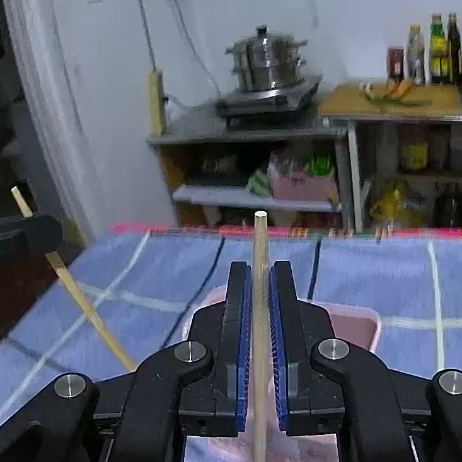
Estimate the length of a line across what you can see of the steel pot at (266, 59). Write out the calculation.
Real size ≈ 23.0 cm
Edge pixels: (234, 65), (297, 51)
Size in pixels = √((297 - 234)² + (65 - 51)²) = 65 px
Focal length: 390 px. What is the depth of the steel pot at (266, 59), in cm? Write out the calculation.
Distance from the camera = focal length · real size / size in pixels = 390 · 23.0 / 65 = 138.0 cm
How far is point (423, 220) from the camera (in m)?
1.491
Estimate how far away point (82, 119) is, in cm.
116.0
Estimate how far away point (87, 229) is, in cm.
132.1
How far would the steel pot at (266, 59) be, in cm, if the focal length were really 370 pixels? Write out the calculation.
Distance from the camera = focal length · real size / size in pixels = 370 · 23.0 / 65 = 130.9 cm
